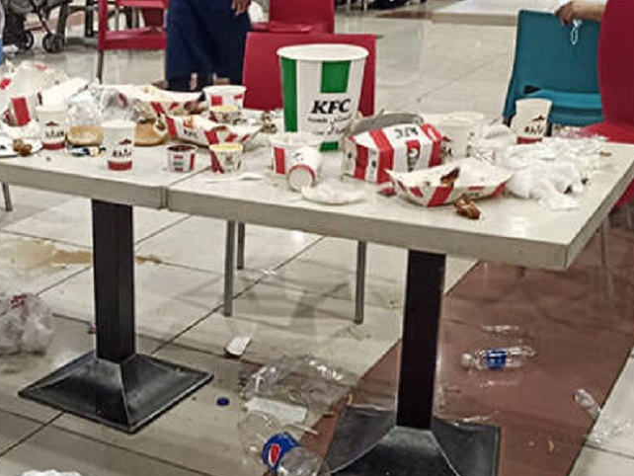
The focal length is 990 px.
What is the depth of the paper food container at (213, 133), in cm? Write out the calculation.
Edge pixels: (165, 124), (257, 136)
Actual span ≈ 20.9 cm
Apparent span = sqrt((257 - 165)^2 + (136 - 124)^2) = 93 px
Depth = focal length * actual span / apparent span = 990 * 20.9 / 93 = 222.5 cm
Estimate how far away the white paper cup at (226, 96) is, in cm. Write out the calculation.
Edge pixels: (202, 94), (245, 96)
Actual span ≈ 10.5 cm
Apparent span = sqrt((245 - 202)^2 + (96 - 94)^2) = 43 px
Depth = focal length * actual span / apparent span = 990 * 10.5 / 43 = 241.7 cm
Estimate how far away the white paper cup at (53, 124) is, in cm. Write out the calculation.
Edge pixels: (50, 105), (52, 150)
Actual span ≈ 10.6 cm
Apparent span = sqrt((52 - 50)^2 + (150 - 105)^2) = 45 px
Depth = focal length * actual span / apparent span = 990 * 10.6 / 45 = 233.2 cm
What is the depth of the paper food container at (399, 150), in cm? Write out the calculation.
Edge pixels: (344, 166), (443, 140)
Actual span ≈ 20.4 cm
Apparent span = sqrt((443 - 344)^2 + (166 - 140)^2) = 102 px
Depth = focal length * actual span / apparent span = 990 * 20.4 / 102 = 198.0 cm
